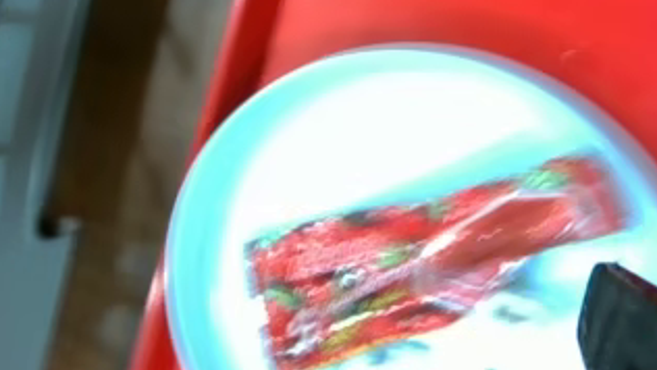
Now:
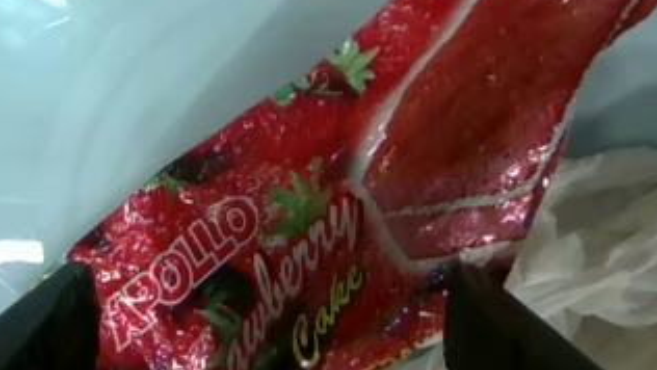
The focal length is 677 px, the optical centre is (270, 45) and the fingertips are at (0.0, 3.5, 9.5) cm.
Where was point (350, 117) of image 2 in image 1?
[428, 230]
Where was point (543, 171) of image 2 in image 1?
[492, 285]
